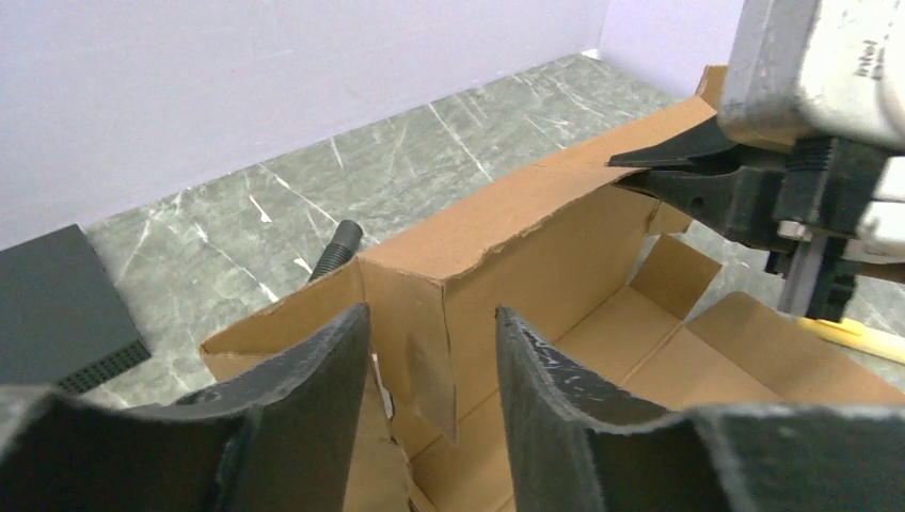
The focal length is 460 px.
> Swiping on a touchscreen showing this image from the black ribbed tube near column 340, row 250 straight over to the yellow highlighter near column 853, row 330, would the swipe go left or right?
right
> Is the yellow highlighter near column 853, row 330 most distant from the left or right edge of the photo?
left
> If someone wants to set a spoon beside the black ribbed tube near column 340, row 250 on the same side as the gripper, which side, right or left, in the camera's view should they use?
right
